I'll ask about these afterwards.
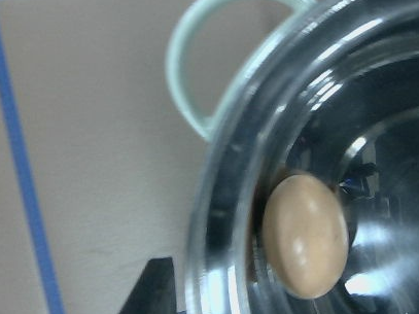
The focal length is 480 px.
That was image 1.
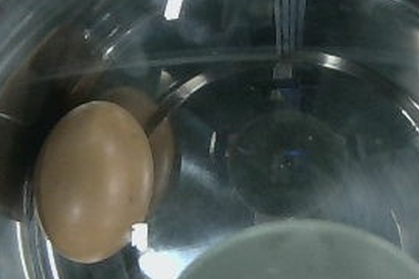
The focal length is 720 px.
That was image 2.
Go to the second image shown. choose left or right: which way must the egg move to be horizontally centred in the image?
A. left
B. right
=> B. right
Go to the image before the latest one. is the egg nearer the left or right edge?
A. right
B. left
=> A. right
